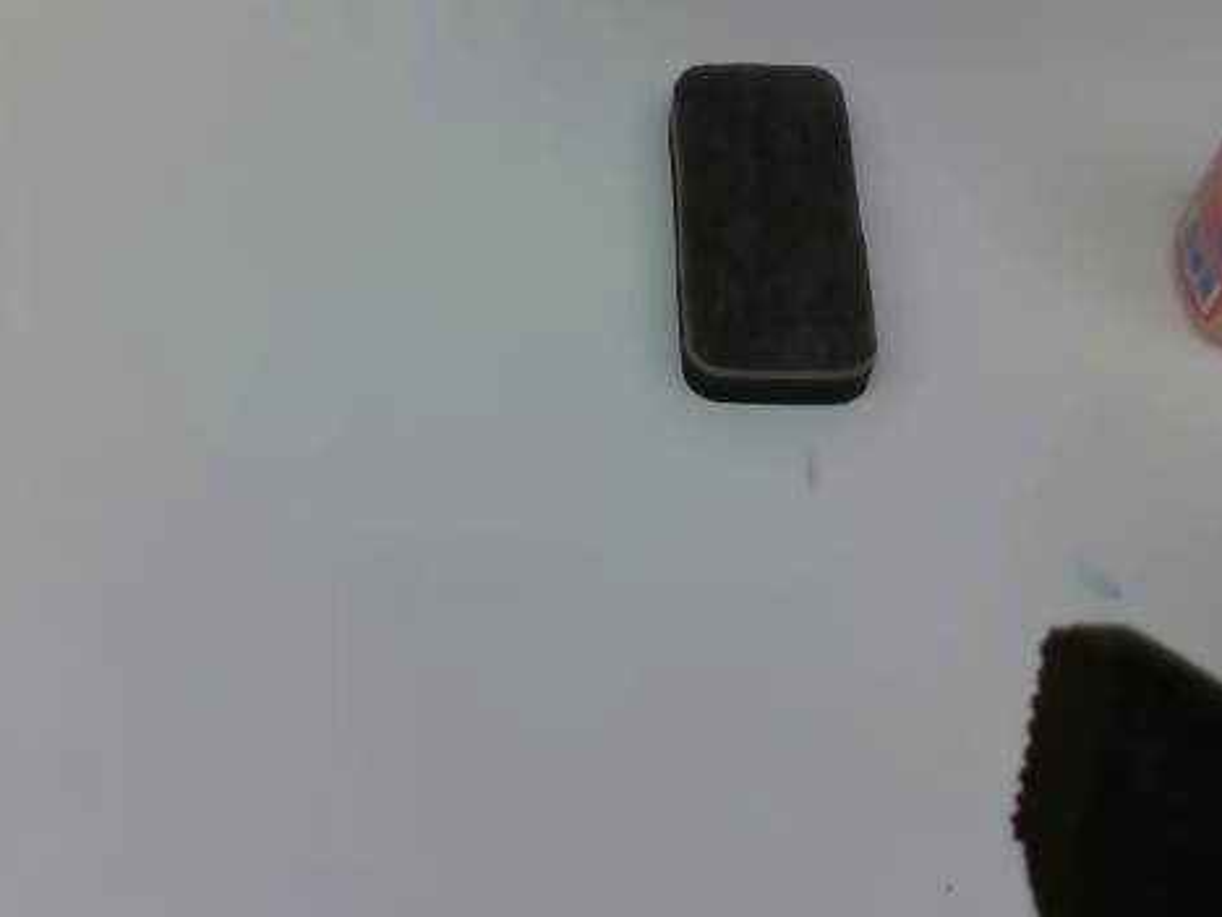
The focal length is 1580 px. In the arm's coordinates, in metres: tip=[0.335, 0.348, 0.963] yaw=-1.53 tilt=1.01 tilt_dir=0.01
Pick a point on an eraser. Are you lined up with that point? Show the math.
Eraser: at (776, 231)
Spot straight below the gripper: below the picture
Gap right in the picture ≈ 0.097 m
Gap up in the picture ≈ 0.219 m
Picture right, in the arm's axes = (cos(yaw), sin(yaw)) = (cos(-1.53), sin(-1.53)) = (0.041, -0.999)
Picture up, in the arm's axes = (-sin(yaw), cos(yaw)) = (0.999, 0.041)
Move = gap right × picture right + gap up × picture up = 0.097 × (0.041, -0.999) + 0.219 × (0.999, 0.041) = (0.223, -0.088) m
New position = tip + move = (0.335, 0.348) + (0.223, -0.088) = (0.558, 0.260) m
Distance to move = √(0.223² + (-0.088)²) = 0.240 m
Lined up (within 0.02 m)? 0.240 ≥ 0.02, so no
